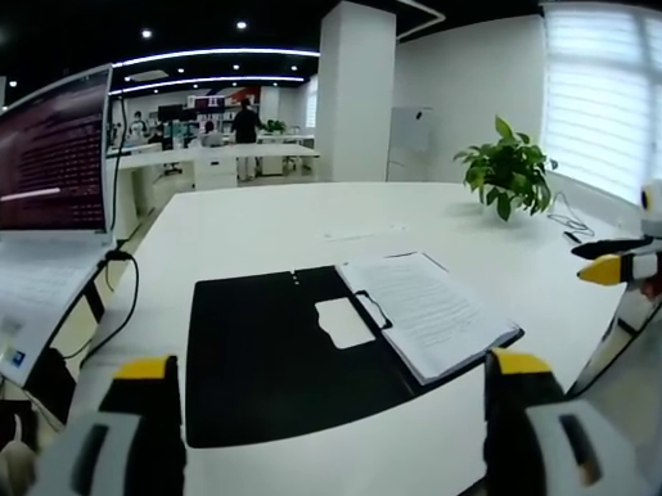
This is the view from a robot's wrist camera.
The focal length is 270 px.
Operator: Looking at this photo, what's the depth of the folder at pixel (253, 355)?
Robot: 0.3 m.
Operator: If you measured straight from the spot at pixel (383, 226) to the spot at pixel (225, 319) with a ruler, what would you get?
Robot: 0.5 m.
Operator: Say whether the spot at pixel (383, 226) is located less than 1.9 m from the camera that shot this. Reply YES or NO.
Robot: YES.
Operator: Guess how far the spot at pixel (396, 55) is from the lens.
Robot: 3.5 m.
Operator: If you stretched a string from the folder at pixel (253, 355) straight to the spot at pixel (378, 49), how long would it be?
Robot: 3.3 m.
